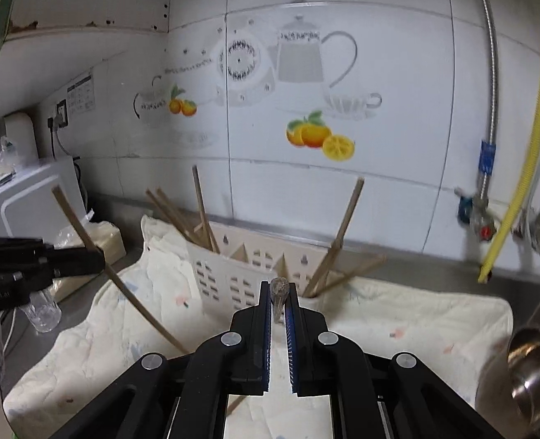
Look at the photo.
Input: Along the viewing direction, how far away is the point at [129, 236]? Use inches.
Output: 22.6 in
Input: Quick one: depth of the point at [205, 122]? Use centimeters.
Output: 39.6 cm
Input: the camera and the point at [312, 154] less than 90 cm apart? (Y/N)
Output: Y
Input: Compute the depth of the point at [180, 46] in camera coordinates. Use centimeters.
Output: 34.6 cm
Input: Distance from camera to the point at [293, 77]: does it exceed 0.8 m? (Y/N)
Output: N
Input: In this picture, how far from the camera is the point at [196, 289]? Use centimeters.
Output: 44.3 cm
